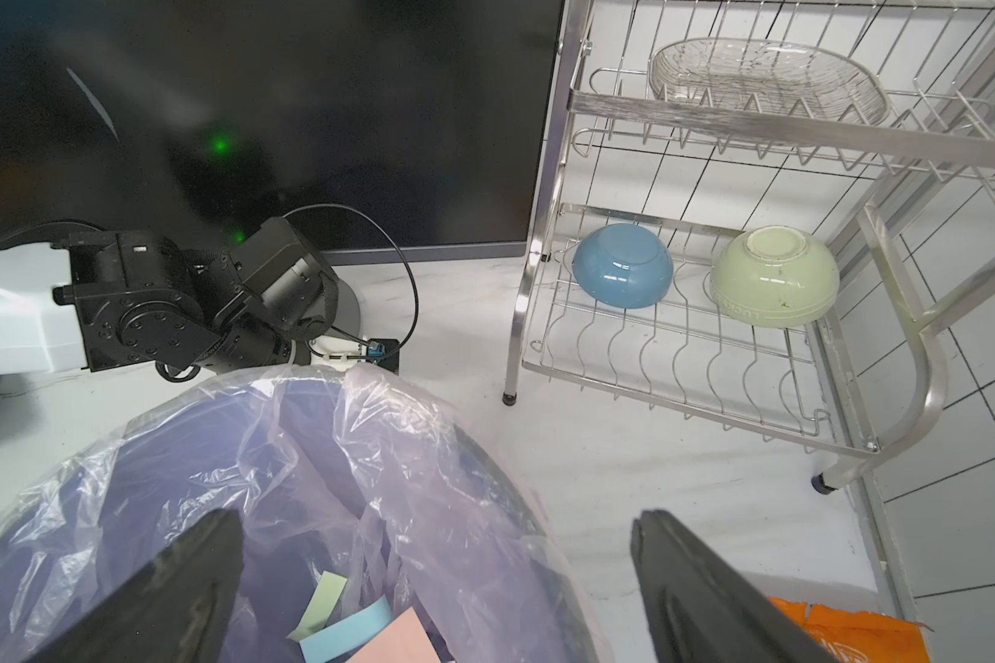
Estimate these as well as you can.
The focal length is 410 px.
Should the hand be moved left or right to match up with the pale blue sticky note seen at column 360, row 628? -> Left
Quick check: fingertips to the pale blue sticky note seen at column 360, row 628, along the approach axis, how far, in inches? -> 3 inches
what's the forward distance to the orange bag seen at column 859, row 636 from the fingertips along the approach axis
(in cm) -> 12 centimeters
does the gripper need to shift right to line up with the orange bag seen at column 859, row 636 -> Yep
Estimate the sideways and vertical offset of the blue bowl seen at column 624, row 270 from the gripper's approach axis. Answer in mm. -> 212 millimeters right and 99 millimeters down
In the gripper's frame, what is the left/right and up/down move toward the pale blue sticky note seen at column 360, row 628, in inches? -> 2 inches left and 8 inches down
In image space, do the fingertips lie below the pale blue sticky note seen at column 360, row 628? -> Nope
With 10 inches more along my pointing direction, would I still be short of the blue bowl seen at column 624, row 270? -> Yep
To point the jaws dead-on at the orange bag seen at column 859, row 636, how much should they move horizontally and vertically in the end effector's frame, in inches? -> 13 inches right and 11 inches down
